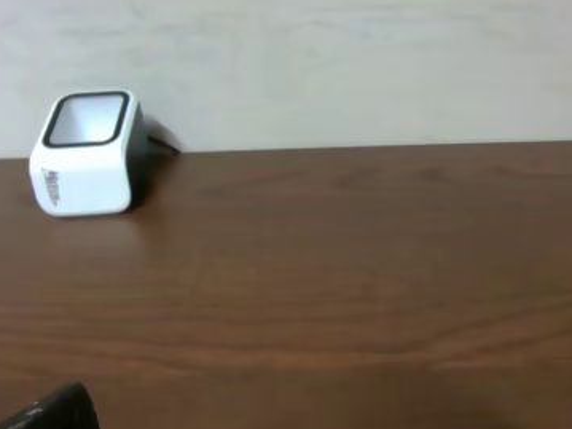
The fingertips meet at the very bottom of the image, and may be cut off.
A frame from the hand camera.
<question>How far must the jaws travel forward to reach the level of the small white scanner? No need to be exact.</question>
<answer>38cm</answer>
